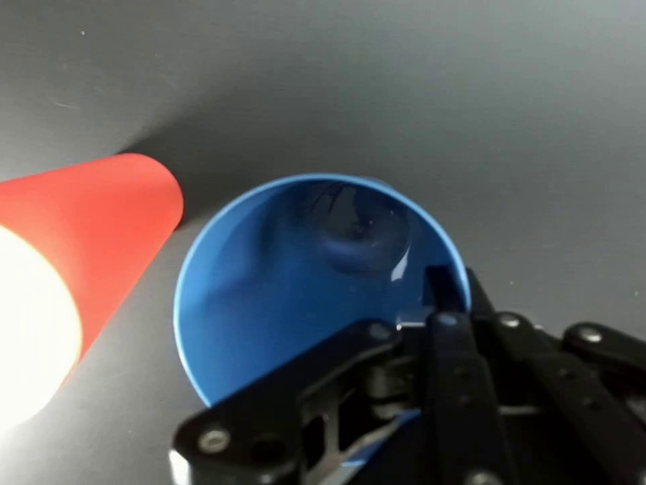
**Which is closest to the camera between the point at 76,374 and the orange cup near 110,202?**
It's the orange cup near 110,202.

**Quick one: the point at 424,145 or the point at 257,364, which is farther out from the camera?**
That's the point at 424,145.

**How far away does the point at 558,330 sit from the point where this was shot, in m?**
The depth is 0.344 m.

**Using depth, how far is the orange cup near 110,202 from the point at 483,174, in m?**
Best guess: 0.213 m.

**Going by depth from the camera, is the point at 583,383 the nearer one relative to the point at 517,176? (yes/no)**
yes

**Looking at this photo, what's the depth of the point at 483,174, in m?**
Depth: 0.307 m.

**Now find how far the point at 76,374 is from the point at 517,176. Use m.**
roughly 0.359 m

